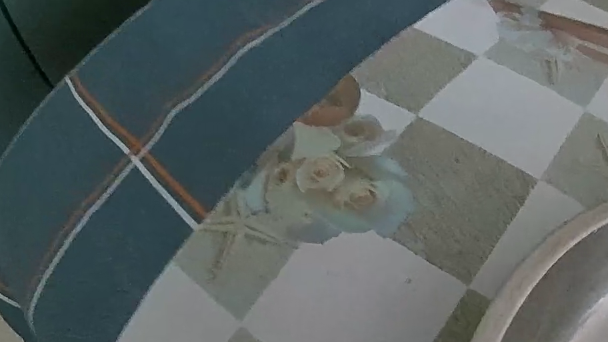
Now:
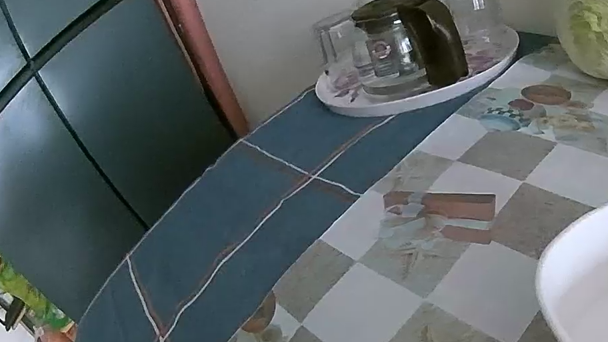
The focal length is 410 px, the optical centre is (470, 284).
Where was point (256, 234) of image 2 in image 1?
[297, 19]
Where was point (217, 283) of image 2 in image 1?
[239, 72]
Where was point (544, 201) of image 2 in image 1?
out of view
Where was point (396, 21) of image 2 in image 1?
out of view
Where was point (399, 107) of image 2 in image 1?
out of view
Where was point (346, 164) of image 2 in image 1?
out of view
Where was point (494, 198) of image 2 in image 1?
out of view
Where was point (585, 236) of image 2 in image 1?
out of view
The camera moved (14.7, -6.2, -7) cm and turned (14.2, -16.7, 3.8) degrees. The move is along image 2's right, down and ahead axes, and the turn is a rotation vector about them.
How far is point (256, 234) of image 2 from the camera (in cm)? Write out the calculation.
Same point in image 1: (297, 19)
Lens distortion: too large to triangulate
Estimated depth ≈ 34.3 cm
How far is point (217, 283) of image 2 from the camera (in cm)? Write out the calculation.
Same point in image 1: (239, 72)
Lens distortion: too large to triangulate
Estimated depth ≈ 31.7 cm
